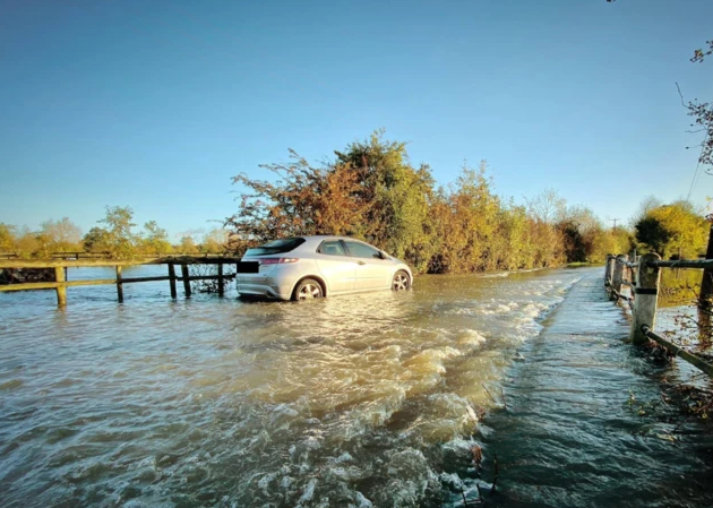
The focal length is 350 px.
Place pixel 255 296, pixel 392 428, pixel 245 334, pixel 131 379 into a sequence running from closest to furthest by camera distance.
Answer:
pixel 392 428 < pixel 131 379 < pixel 245 334 < pixel 255 296

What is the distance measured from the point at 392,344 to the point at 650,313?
3234mm

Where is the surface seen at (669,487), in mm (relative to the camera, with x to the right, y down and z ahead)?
(1604, 1195, 1787)

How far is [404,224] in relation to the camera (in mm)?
14134

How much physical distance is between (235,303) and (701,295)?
25.5 ft

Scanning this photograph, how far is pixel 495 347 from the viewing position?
14.6ft

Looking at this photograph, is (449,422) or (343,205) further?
(343,205)

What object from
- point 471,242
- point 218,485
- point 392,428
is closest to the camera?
point 218,485

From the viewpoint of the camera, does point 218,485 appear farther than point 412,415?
No

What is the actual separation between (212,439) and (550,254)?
3269 centimetres

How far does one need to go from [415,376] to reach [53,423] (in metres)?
2.86

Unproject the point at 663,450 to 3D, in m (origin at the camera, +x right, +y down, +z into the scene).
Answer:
(1.88, 1.20, 2.13)

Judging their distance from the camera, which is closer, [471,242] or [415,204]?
[415,204]

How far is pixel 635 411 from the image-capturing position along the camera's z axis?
2672 millimetres

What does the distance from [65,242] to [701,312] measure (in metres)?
49.2

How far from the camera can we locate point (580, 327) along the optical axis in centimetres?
561

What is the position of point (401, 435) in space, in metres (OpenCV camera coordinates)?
(0.29, 1.18, 2.29)

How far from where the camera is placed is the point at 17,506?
5.56 feet

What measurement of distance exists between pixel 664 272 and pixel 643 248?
33.3 metres

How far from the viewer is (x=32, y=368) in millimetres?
3749

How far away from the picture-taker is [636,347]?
4.38 meters

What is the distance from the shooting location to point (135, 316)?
6791 millimetres

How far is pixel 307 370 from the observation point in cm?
358
